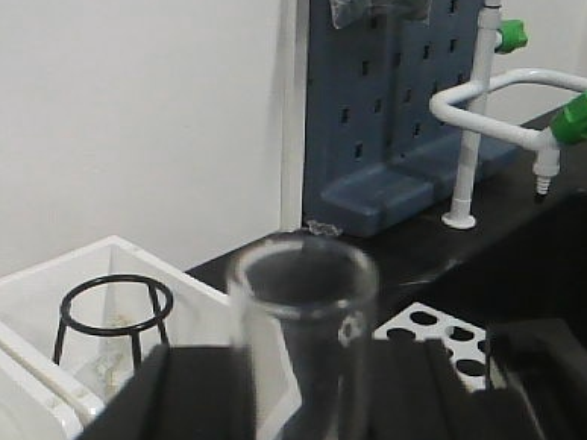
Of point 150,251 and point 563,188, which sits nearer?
point 150,251

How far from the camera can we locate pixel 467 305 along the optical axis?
92.0 centimetres

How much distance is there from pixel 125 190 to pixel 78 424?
1.093ft

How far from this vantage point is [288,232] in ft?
3.13

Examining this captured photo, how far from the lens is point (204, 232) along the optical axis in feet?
2.85

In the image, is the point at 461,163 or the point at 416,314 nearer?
the point at 416,314

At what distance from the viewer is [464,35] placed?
42.68 inches

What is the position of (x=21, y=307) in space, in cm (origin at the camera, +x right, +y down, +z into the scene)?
(-21.7, 7.0, 61.0)

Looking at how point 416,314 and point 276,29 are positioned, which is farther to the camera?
point 276,29

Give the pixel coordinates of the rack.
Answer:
[436,328]

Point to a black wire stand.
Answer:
(114, 317)

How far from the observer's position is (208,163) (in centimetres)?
83.7

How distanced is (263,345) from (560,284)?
1.12m

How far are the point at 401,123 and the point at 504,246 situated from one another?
0.722 ft

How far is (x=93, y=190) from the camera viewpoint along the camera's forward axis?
73.4cm

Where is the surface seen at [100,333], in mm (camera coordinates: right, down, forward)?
(-132, 78, 520)

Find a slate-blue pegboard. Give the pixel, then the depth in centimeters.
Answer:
(398, 70), 98.6 centimeters

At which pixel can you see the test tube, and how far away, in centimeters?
(302, 374), 9.7 centimeters

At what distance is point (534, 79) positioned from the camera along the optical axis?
3.126 feet

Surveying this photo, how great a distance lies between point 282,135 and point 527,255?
37.5 centimetres

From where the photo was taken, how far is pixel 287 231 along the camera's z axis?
3.140 feet
